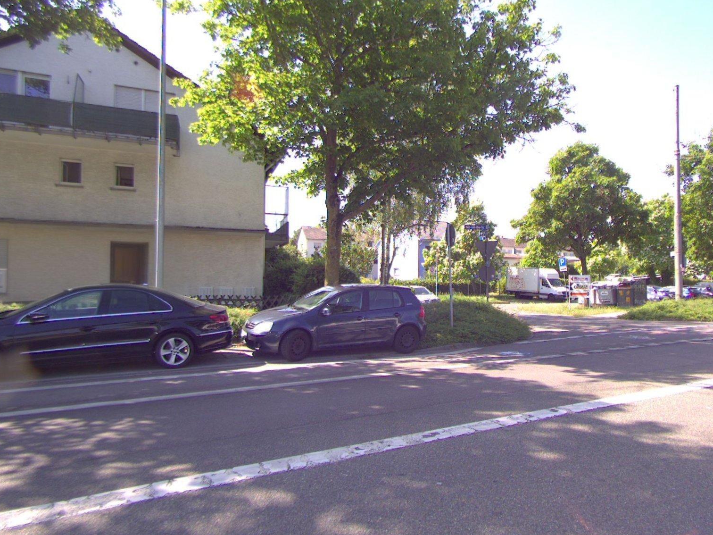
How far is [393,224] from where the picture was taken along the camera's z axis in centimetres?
2262

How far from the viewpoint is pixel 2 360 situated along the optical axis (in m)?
7.71

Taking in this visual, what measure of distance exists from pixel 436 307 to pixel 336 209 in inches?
160

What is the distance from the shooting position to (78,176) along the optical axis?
55.8 ft

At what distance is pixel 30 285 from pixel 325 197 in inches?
430

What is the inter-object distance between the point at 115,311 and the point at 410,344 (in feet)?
19.2

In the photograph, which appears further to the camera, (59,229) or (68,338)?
(59,229)

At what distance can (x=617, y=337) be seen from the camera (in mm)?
11682

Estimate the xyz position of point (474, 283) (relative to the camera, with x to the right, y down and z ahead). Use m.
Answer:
(12.14, 1.57, 46.93)

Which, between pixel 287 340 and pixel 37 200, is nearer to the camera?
pixel 287 340

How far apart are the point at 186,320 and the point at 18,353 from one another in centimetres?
239

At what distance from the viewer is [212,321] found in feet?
29.5

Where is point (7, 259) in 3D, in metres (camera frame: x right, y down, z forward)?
(-11.43, -0.24, 16.38)

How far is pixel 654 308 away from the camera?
20032 millimetres

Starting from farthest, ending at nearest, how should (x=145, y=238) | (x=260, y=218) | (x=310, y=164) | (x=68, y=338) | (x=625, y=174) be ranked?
(x=625, y=174)
(x=260, y=218)
(x=145, y=238)
(x=310, y=164)
(x=68, y=338)

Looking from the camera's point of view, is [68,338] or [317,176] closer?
[68,338]

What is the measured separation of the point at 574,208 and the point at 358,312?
67.3ft

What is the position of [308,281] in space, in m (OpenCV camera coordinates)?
(-1.66, 0.49, 16.58)

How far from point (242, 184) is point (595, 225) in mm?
23397

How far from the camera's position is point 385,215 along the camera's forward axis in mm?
18610

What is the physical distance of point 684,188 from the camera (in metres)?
22.5

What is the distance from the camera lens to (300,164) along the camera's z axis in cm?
1609

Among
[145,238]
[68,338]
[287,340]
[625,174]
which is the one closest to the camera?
[68,338]
